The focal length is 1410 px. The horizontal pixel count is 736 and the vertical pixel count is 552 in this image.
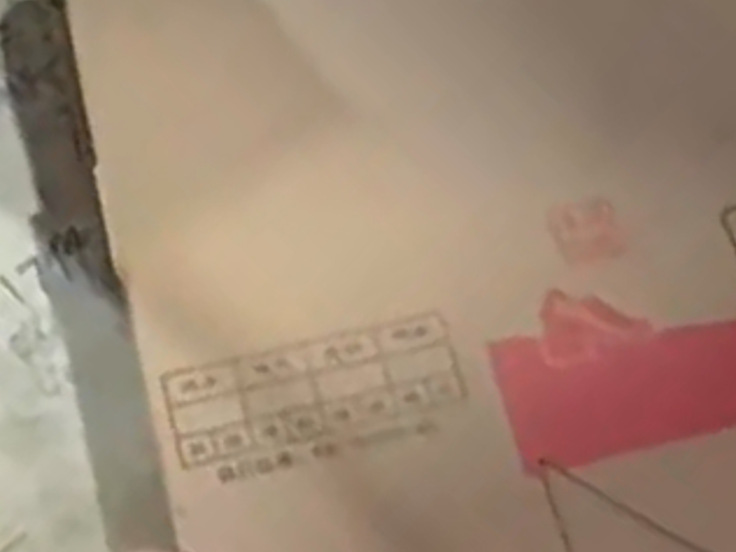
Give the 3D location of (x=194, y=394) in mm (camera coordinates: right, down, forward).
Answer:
(-60, 41, 498)

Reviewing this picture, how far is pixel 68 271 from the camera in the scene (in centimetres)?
55.4

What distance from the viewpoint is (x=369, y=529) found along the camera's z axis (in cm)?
48.2

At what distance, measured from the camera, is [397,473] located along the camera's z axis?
0.49 m

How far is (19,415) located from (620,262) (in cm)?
23.1

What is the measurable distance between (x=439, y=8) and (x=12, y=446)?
0.24 metres

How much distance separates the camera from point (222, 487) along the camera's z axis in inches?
19.04

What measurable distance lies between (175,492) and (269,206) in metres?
0.11

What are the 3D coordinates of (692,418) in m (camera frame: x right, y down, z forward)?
(0.115, 0.050, 0.500)

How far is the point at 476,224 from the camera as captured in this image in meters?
0.53

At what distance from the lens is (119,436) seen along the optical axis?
51.9 centimetres

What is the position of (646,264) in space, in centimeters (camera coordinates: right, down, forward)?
(10.5, -0.4, 52.9)

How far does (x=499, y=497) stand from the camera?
487mm

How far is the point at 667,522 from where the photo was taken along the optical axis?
0.48 metres

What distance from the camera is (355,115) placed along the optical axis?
549 millimetres

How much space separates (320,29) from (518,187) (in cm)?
10.3

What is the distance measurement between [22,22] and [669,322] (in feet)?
1.01

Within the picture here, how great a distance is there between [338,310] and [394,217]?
0.04 meters
